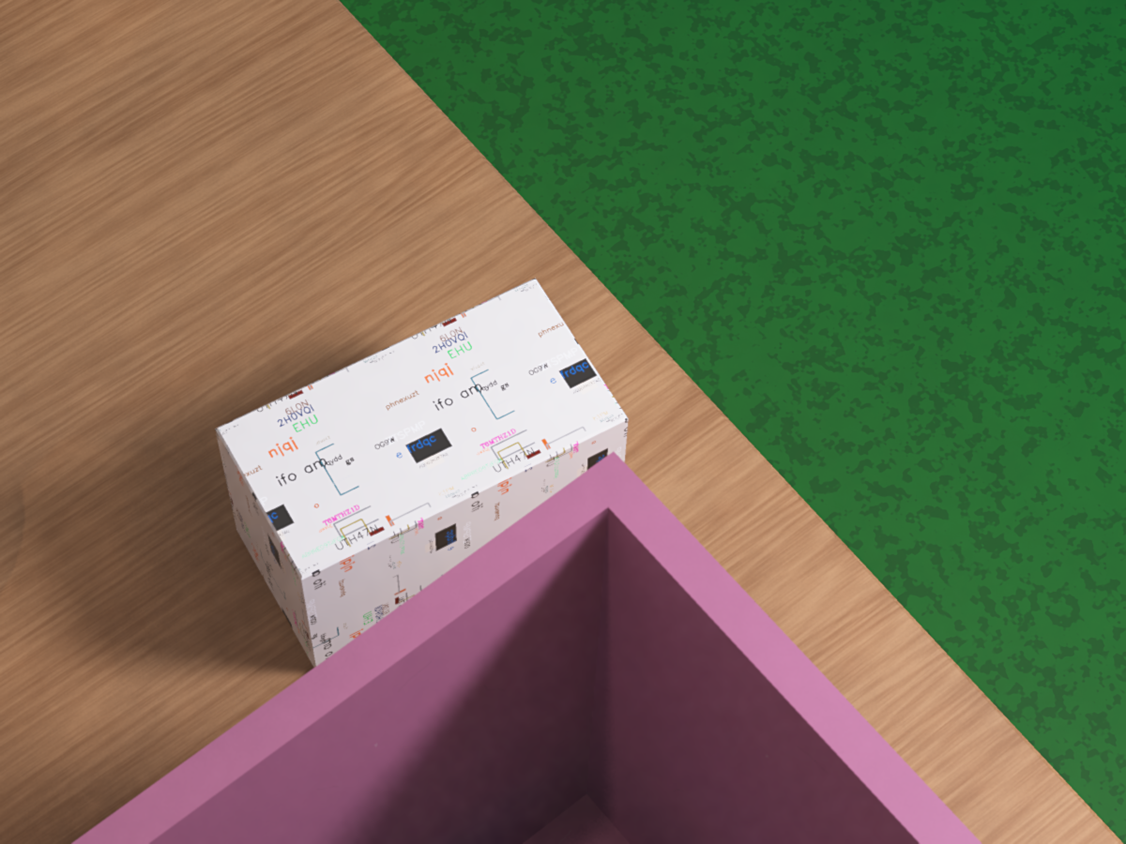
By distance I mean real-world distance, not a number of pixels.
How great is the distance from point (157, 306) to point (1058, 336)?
0.94m

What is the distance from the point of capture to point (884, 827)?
640 millimetres

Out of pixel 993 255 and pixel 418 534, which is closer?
pixel 418 534

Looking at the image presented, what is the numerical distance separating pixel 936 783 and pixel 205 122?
1.266 ft

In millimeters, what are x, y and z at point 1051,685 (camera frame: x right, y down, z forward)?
(315, 170, 1622)

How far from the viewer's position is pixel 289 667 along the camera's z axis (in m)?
0.88

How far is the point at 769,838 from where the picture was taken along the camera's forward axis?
722 millimetres

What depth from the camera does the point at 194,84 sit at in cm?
100.4

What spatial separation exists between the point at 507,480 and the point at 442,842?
4.86 inches

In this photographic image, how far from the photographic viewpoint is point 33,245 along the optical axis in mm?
966

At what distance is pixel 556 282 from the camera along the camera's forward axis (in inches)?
37.88

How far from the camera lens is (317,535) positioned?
822 millimetres

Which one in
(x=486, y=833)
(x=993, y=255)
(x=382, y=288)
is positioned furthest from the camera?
(x=993, y=255)

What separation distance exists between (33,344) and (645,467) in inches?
9.24

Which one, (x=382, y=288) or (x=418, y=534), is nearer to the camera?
(x=418, y=534)

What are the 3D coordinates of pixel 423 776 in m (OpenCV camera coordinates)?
(-0.040, 0.103, 0.728)

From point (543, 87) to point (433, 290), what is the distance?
90.6cm

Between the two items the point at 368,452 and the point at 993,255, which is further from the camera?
the point at 993,255

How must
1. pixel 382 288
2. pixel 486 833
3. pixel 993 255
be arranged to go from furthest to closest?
pixel 993 255, pixel 382 288, pixel 486 833

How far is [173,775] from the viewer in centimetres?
63.1

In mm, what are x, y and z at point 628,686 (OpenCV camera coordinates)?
(19, 79, 749)

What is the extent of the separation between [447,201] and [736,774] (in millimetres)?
338

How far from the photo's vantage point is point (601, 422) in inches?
33.22
